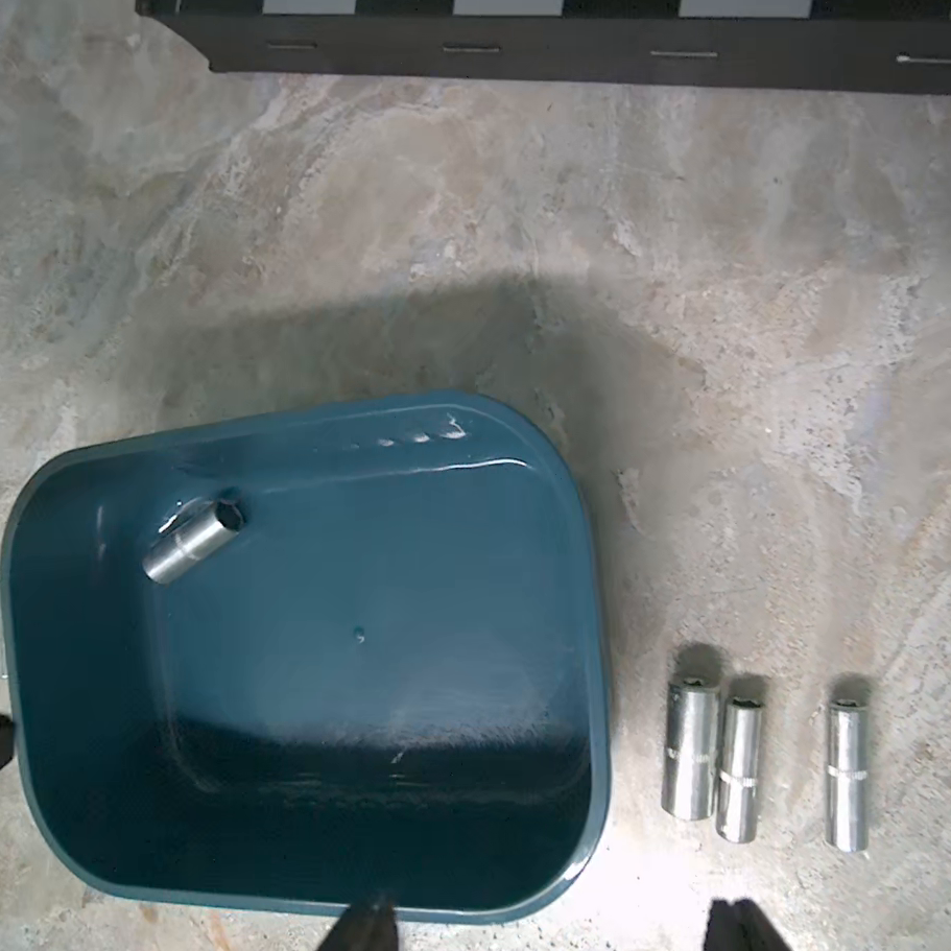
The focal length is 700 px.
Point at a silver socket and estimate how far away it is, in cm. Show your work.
Location: (692, 699)
Opposite edges: (685, 818), (696, 680)
Size in pixels = √((696 − 685)² + (818 − 680)²) = 138 px
Physical size ≈ 4.9 cm
Distance = focal length × physical size ÷ size in pixels = 700 × 4.9 ÷ 138 = 24.9 cm
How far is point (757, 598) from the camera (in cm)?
26.2
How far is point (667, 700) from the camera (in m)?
0.262
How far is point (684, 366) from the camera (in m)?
0.262
